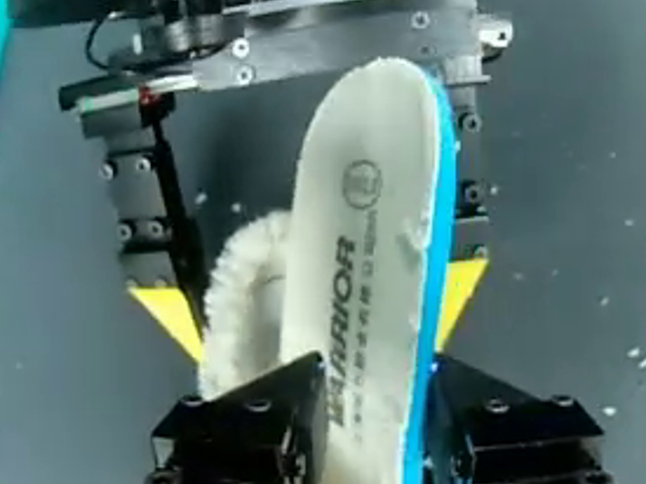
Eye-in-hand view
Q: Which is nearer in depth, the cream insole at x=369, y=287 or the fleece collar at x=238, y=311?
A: the cream insole
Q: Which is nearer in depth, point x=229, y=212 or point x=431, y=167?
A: point x=431, y=167
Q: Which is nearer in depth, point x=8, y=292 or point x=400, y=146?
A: point x=400, y=146
